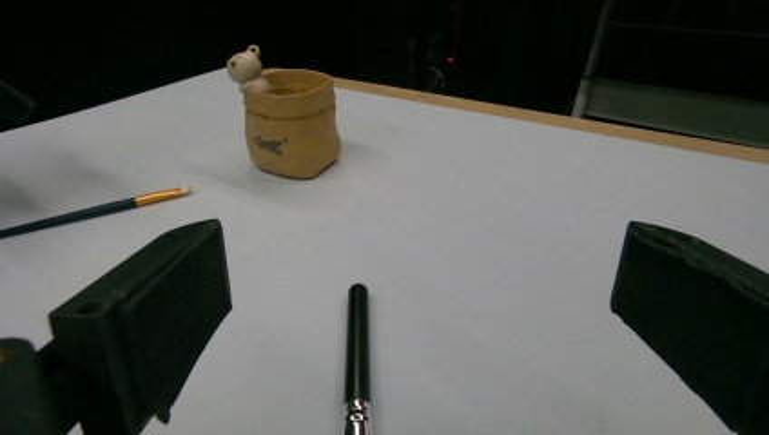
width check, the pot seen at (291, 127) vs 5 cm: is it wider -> Yes.
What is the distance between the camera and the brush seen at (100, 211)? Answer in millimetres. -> The depth is 310 mm.
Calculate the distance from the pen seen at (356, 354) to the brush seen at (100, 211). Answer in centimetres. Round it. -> Close to 25 cm.
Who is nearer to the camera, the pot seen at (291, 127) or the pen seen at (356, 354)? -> the pen
